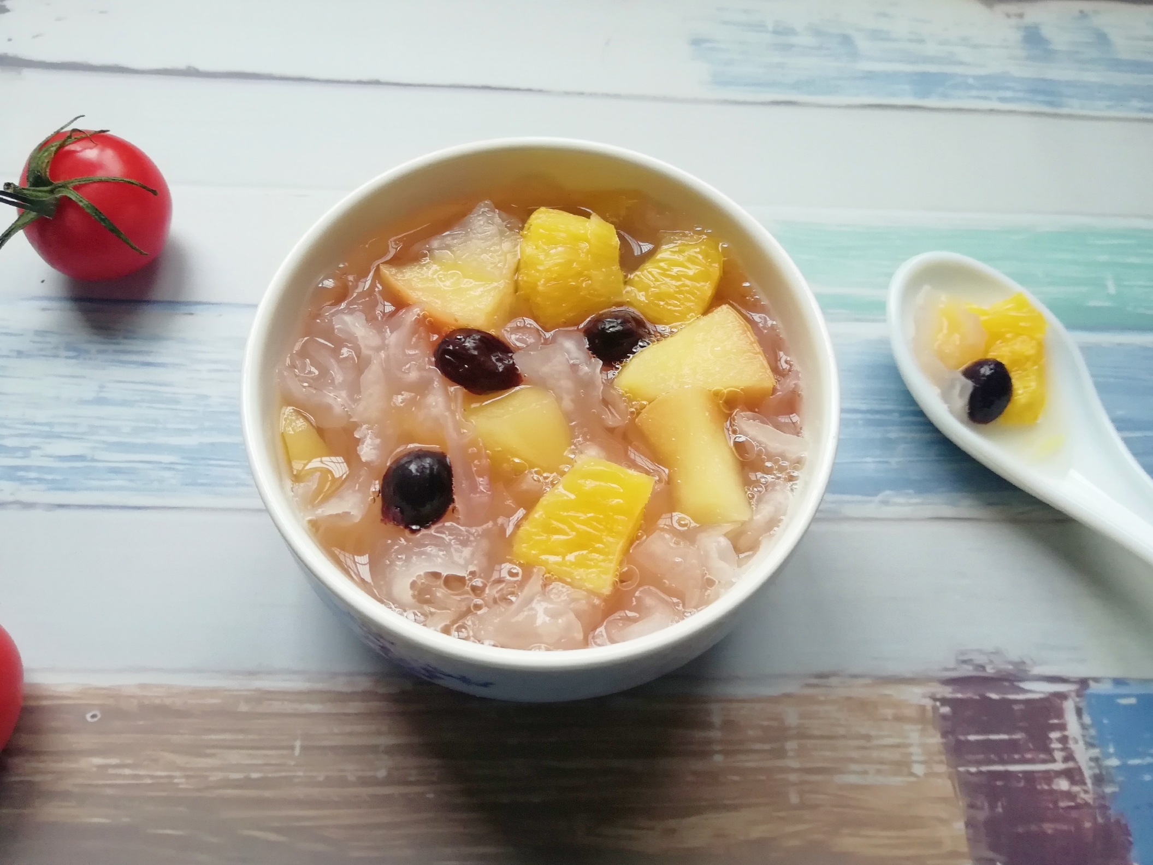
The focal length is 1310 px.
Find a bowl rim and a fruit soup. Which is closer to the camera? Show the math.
Bowl rim: pixel (495, 653), depth ≈ 21.8 cm
Fruit soup: pixel (541, 415), depth ≈ 25.7 cm
Depths: 21.8 < 25.7
Closer to the camera: bowl rim
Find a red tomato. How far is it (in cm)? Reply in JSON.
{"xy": [112, 201], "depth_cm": 30.5}
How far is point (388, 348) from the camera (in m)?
0.262
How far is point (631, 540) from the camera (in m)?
0.246
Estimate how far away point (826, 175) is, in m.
0.347
